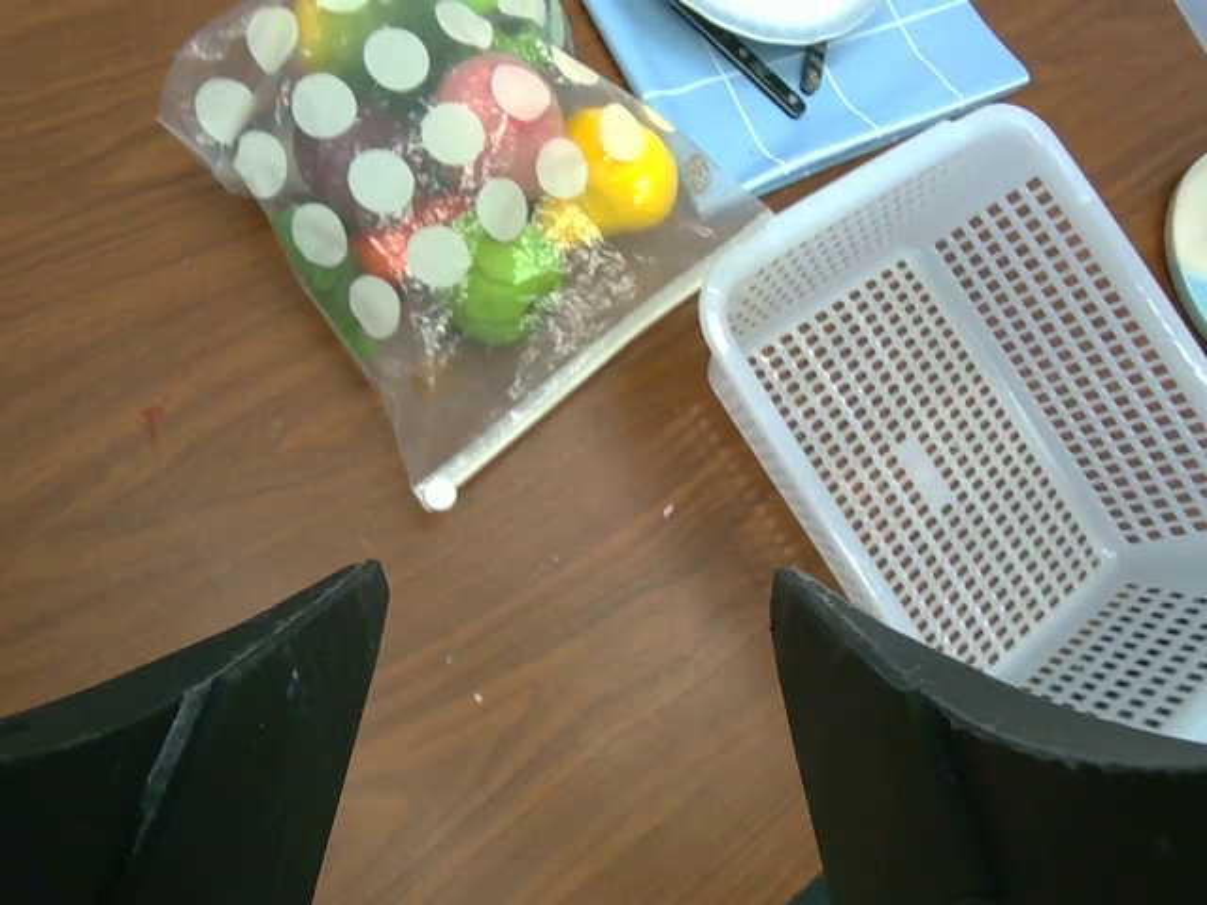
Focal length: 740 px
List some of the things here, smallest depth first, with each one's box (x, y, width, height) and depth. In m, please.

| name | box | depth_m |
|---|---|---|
| polka dot plastic bag | [160, 0, 608, 509] | 0.354 |
| red plastic fruit | [436, 53, 128, 145] | 0.357 |
| green plastic pepper | [451, 215, 115, 130] | 0.370 |
| yellow plastic fruit | [566, 104, 113, 132] | 0.400 |
| white plastic basket | [702, 106, 505, 635] | 0.507 |
| black knife | [800, 41, 26, 55] | 0.519 |
| blue placemat | [585, 0, 443, 194] | 0.549 |

